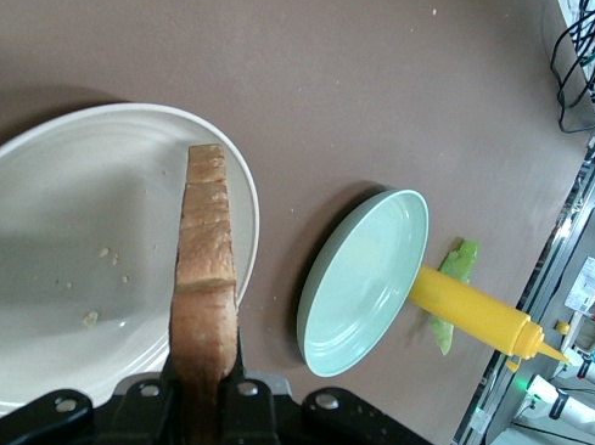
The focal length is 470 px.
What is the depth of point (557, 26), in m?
0.653
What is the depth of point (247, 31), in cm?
26.9
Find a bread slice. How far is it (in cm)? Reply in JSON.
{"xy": [202, 328], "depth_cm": 12.0}
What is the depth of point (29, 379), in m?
0.234
